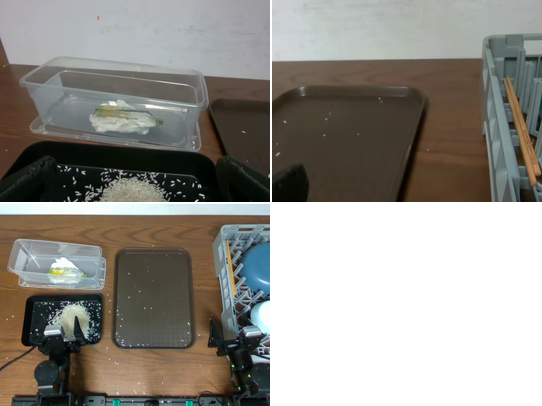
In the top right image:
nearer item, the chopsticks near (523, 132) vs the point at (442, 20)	chopsticks near (523, 132)
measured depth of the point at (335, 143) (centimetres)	39
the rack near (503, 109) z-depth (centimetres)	25
